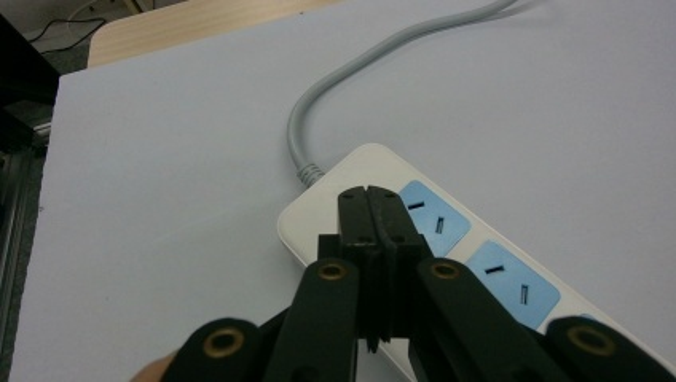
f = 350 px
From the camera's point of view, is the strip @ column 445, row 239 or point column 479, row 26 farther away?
point column 479, row 26
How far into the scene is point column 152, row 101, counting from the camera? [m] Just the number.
0.251
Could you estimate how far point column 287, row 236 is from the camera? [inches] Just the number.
6.2
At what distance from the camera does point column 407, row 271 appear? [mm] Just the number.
80
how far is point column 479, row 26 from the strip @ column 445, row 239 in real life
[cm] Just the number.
18.9
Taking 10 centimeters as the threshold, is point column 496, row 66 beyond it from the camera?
yes
